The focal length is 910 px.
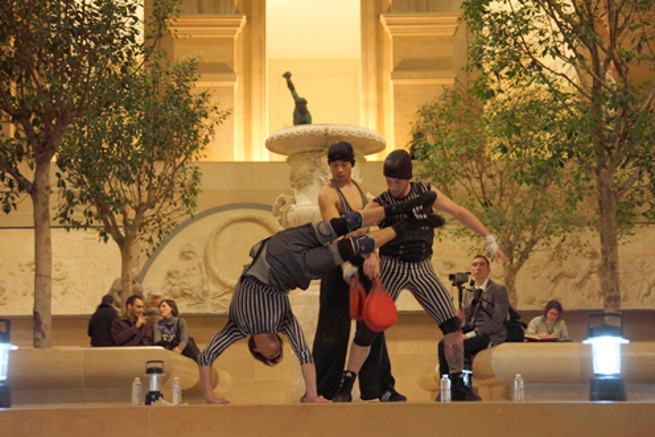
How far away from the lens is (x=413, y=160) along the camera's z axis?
16483 mm

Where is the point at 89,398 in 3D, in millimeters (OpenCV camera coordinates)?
(-2249, 1695, 8574)

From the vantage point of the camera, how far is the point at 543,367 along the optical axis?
795cm

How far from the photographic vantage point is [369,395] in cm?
636

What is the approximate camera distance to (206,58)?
62.7 feet

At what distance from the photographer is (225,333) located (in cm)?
557

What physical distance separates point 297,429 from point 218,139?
1494cm

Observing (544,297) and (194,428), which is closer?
(194,428)

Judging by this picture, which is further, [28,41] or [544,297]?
[544,297]

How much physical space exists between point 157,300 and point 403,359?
4809 mm

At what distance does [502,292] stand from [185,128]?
686 centimetres

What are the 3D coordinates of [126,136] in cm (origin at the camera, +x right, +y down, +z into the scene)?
(-287, -116, 1298)

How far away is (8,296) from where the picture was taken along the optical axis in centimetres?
1621

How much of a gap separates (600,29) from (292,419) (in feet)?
52.3

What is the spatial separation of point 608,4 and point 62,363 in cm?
742

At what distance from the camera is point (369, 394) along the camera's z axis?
20.9 feet

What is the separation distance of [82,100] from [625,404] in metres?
7.21

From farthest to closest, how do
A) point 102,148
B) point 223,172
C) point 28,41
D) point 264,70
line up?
1. point 264,70
2. point 223,172
3. point 102,148
4. point 28,41

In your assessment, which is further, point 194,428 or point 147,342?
point 147,342

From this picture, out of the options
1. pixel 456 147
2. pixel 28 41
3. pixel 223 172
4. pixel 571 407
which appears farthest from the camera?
pixel 223 172

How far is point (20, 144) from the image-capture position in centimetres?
996

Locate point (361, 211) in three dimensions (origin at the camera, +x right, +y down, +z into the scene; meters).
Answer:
(0.20, -0.04, 5.42)

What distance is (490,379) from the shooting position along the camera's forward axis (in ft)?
27.4
